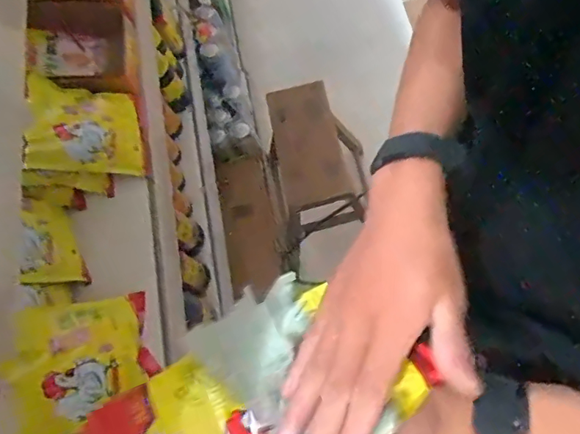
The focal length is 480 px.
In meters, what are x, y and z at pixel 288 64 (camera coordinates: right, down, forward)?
(-0.007, -0.537, 1.653)

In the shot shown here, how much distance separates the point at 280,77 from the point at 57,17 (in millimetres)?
918

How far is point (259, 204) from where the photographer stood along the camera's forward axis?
4.699 ft

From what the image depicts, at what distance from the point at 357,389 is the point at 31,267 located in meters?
0.515

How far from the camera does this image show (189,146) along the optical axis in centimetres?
116.0

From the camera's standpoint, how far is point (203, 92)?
1.368 metres

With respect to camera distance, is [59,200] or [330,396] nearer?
[330,396]

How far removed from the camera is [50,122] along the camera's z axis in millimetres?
668

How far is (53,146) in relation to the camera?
66.8 cm

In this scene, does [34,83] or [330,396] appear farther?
[34,83]

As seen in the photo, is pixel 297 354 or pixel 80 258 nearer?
pixel 297 354

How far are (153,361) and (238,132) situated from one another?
0.790m

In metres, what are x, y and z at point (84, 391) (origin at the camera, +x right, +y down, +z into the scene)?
(-0.221, 0.189, 0.592)

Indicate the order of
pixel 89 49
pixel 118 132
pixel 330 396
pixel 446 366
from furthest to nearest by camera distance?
1. pixel 89 49
2. pixel 118 132
3. pixel 330 396
4. pixel 446 366

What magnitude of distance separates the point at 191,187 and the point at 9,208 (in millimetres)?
529

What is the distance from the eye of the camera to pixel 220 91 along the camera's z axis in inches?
55.13

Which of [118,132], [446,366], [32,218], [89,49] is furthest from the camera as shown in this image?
[89,49]

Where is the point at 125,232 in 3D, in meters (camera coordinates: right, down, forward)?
(-0.246, 0.019, 0.779)

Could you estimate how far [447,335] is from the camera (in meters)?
0.267

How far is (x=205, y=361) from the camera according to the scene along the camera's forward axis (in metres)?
0.342

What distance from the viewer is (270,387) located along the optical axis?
31.1cm

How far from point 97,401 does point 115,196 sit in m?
0.288

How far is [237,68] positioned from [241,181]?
1.143 feet
